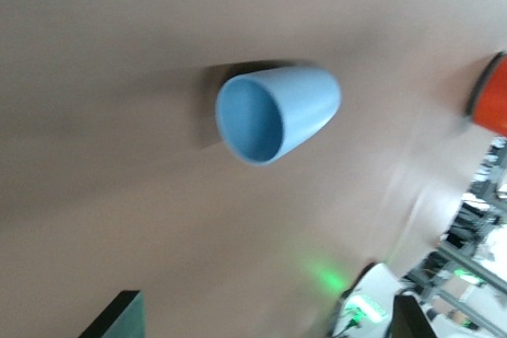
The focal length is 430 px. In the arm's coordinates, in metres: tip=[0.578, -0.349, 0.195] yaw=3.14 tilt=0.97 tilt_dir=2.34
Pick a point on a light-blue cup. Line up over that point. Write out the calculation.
Light-blue cup: at (268, 115)
Going straight down, the gripper lands at: (52, 114)
Gap right in the picture: about 0.163 m
Gap up in the picture: about -0.077 m
Picture right, in the arm's axes = (cos(yaw), sin(yaw)) = (cos(3.14), sin(3.14)) = (-1.000, 0.002)
Picture up, in the arm's axes = (-sin(yaw), cos(yaw)) = (-0.002, -1.000)
Move = gap right * picture right + gap up * picture up = 0.163 * (-1.000, 0.002) + (-0.077) * (-0.002, -1.000) = (-0.163, 0.077) m
Goal = tip + move = (0.578, -0.349) + (-0.163, 0.077) = (0.415, -0.272) m
Distance to move = sqrt((-0.163)^2 + 0.077^2) = 0.180 m
Already lined up (within 0.02 m)? 0.180 >= 0.02, so no
